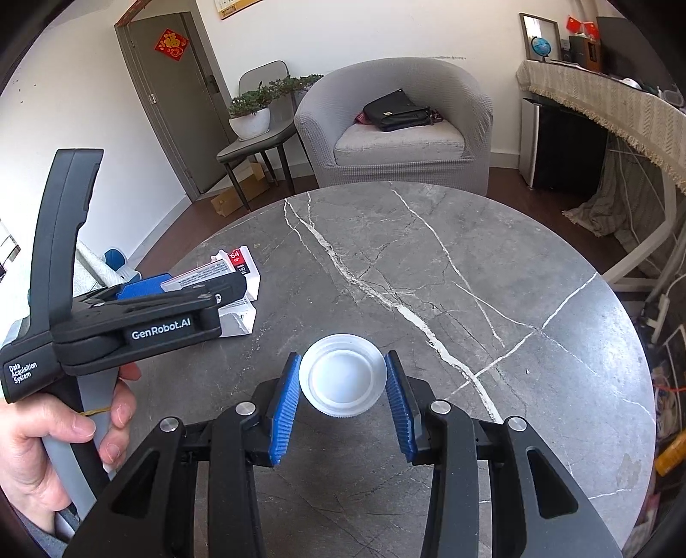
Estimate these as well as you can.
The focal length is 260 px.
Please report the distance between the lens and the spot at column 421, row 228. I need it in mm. about 215 mm
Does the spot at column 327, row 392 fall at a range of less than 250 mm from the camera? yep
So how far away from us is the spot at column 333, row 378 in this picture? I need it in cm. about 11.6 cm
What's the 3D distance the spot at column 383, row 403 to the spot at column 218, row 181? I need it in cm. about 268.4 cm
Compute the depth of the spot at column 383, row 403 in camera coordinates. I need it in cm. about 12.9 cm
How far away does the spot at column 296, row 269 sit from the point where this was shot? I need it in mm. about 216 mm
